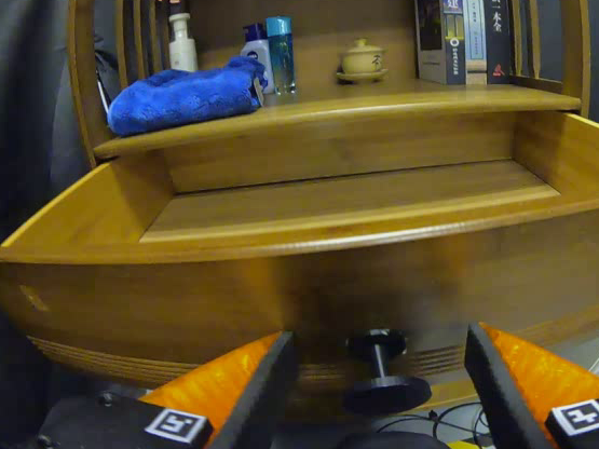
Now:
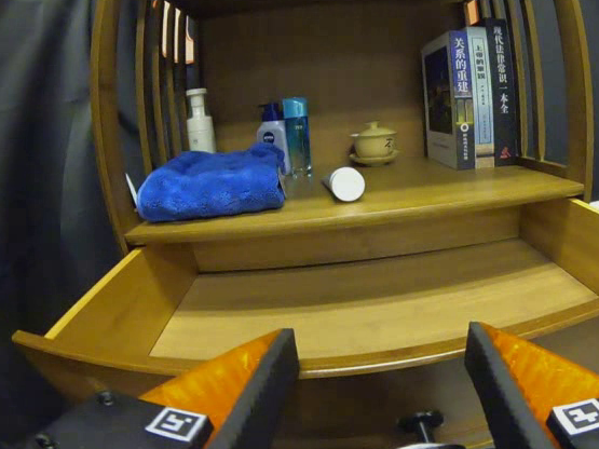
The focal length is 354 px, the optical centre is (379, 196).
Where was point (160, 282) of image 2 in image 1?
[128, 197]
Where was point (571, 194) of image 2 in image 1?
[567, 108]
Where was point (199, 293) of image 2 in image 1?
[172, 213]
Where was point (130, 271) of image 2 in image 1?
[95, 183]
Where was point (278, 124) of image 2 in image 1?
[262, 43]
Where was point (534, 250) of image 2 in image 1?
[527, 172]
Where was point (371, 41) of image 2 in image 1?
out of view
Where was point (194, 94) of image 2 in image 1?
[177, 19]
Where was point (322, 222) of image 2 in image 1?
[293, 119]
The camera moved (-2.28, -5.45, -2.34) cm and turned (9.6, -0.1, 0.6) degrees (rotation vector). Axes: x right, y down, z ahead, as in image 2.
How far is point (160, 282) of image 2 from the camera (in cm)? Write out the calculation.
Same point in image 1: (128, 197)
Lens distortion: too large to triangulate
Depth by eye ≈ 35.0 cm
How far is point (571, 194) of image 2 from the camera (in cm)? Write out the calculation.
Same point in image 1: (567, 108)
Lens distortion: too large to triangulate
Depth by eye ≈ 38.8 cm
